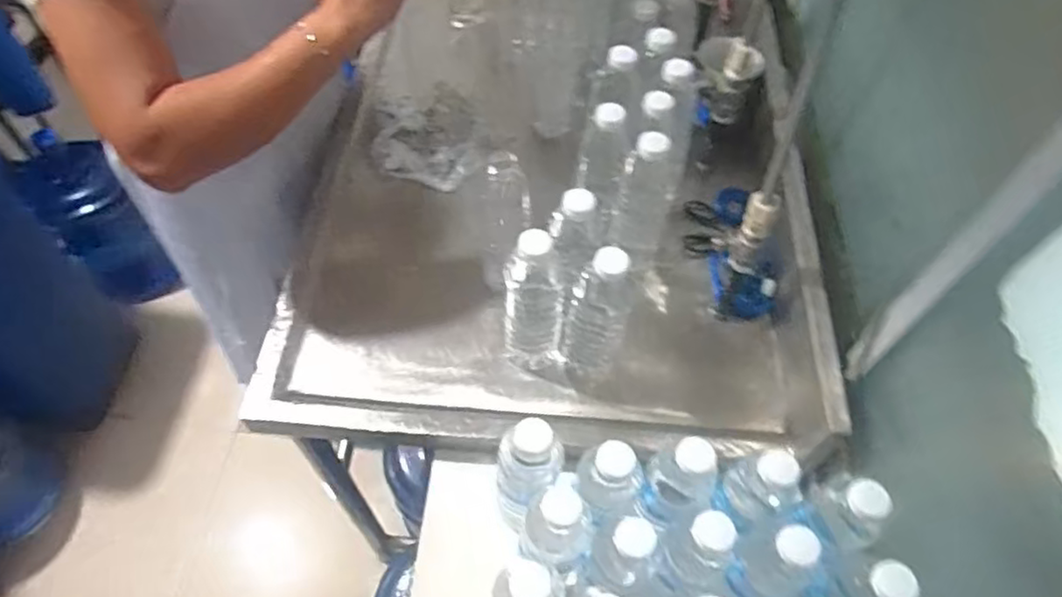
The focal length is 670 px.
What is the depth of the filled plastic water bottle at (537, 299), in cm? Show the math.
Opposite edges: (533, 228), (533, 371)
Physical span ≈ 15.2 cm
Span in pixels = 371 − 228 = 143 px
Distance = focal length × physical span / span in pixels = 670 × 15.2 / 143 = 71.2 cm
